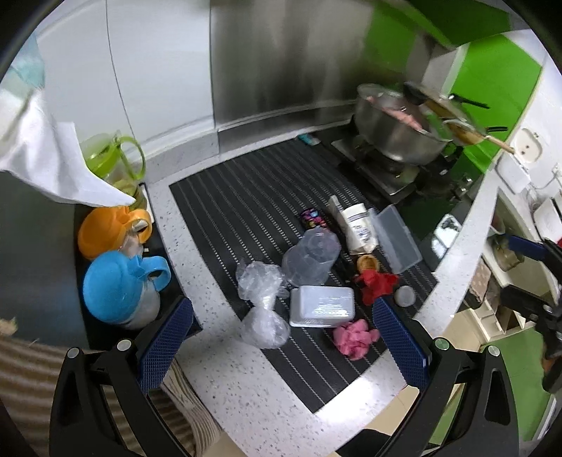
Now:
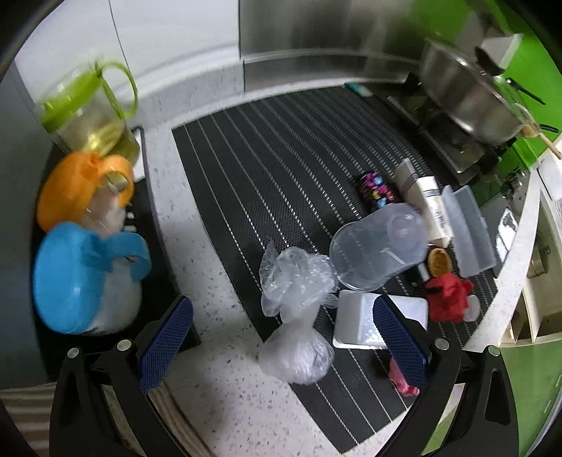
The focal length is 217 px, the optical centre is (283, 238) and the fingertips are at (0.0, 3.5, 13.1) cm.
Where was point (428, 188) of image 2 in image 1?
[357, 213]
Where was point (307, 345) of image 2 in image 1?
[270, 322]
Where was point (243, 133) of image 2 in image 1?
[219, 186]
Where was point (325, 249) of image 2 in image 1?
[278, 262]
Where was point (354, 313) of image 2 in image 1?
[298, 299]
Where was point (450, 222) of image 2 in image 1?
[376, 235]
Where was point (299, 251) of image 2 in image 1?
[259, 263]
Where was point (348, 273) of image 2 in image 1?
[295, 275]
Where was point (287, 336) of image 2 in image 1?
[256, 316]
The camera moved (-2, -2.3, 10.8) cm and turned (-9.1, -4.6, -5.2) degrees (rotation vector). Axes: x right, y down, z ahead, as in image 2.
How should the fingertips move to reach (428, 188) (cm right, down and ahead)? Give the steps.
In image 1: (357, 213)
Lens distortion: too large to triangulate
Depth ≈ 21.6 cm
Right of the camera ≈ 17.8 cm
Down from the camera ≈ -6.0 cm
Offset = (right, down, depth) - fingertips = (17.8, -6.0, 21.6) - (0.0, 3.5, 13.1) = (17.8, -9.5, 8.5) cm
Between the fingers? no
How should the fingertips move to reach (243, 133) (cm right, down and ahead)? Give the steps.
In image 1: (219, 186)
Lens distortion: too large to triangulate
Depth ≈ 24.7 cm
Right of the camera ≈ -4.9 cm
Down from the camera ≈ -13.2 cm
Offset = (right, down, depth) - fingertips = (-4.9, -13.2, 24.7) - (0.0, 3.5, 13.1) = (-4.9, -16.7, 11.6) cm
Between the fingers? no
